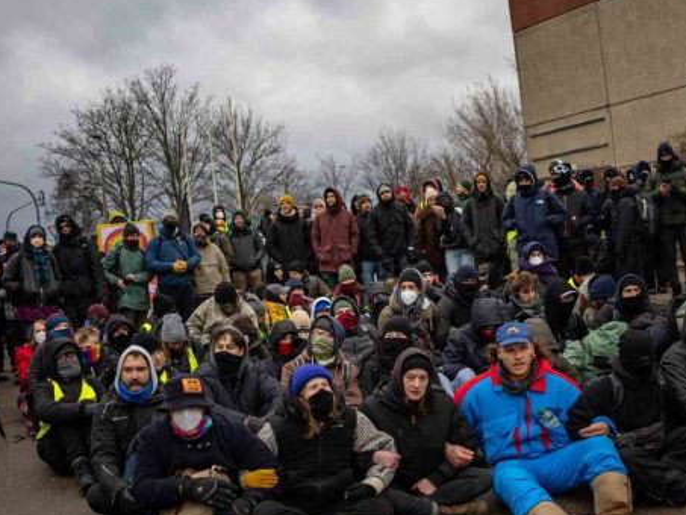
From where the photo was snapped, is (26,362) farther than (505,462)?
Yes

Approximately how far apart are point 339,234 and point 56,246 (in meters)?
4.33

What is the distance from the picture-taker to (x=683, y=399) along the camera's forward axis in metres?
5.47

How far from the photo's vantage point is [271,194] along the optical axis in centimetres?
5005

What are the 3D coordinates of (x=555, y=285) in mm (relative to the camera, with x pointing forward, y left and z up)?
(8038, -2339, -309)

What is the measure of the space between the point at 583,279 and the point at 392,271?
419cm

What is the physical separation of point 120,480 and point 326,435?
1.50 meters

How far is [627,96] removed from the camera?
2365cm

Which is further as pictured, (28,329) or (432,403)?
(28,329)

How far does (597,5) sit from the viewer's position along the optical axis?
961 inches

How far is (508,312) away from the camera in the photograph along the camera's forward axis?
7.71 m

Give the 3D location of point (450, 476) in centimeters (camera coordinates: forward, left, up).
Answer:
(540, -79, -161)

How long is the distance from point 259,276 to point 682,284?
7091 millimetres

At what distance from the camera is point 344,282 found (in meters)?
10.6

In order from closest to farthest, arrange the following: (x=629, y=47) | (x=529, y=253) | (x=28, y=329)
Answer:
(x=529, y=253) → (x=28, y=329) → (x=629, y=47)

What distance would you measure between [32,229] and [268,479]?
26.7 feet

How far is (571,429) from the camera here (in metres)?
5.20

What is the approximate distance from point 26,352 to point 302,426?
644cm

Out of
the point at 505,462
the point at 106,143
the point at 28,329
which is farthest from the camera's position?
the point at 106,143

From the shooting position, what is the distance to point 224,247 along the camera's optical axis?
1309 cm

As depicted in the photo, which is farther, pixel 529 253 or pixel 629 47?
pixel 629 47

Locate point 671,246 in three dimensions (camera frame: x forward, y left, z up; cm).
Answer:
(1001, -457, 16)

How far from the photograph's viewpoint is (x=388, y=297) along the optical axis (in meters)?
10.2
